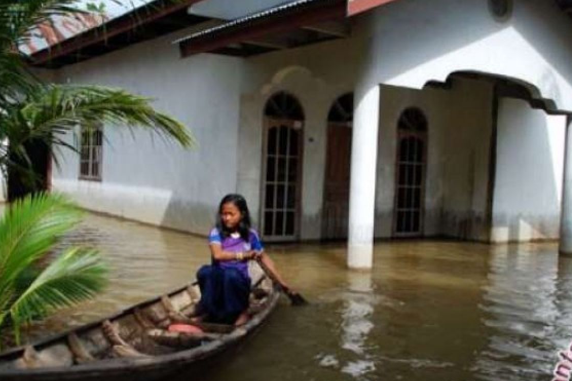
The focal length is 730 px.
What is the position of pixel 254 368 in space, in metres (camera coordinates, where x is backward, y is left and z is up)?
(-5.59, 0.25, -1.37)

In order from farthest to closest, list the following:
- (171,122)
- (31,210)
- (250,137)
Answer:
(250,137), (171,122), (31,210)

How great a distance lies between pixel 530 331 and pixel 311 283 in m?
2.99

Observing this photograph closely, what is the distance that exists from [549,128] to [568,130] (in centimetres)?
225

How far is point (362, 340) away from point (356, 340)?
0.19ft

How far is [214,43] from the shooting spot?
11090 mm

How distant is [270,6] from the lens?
13.3 m

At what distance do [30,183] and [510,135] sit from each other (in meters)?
11.2

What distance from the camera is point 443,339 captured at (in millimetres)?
6774

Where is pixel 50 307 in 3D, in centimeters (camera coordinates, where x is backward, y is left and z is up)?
(-494, 160, -80)

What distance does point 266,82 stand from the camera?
12470mm

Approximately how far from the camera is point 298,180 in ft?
44.0

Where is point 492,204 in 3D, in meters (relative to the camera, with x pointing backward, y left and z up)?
(-14.73, -4.19, -0.28)

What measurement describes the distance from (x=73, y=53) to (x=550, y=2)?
11220 millimetres

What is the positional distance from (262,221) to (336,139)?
219 cm

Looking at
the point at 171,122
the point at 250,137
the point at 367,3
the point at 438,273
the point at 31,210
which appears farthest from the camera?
the point at 250,137

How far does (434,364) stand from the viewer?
595cm

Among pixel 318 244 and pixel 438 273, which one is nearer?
pixel 438 273

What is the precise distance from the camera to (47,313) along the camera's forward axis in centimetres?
515

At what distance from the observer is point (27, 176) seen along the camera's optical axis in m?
5.92

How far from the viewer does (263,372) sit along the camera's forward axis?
5527 millimetres

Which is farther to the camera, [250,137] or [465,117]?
[465,117]

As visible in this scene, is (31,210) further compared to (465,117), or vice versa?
(465,117)
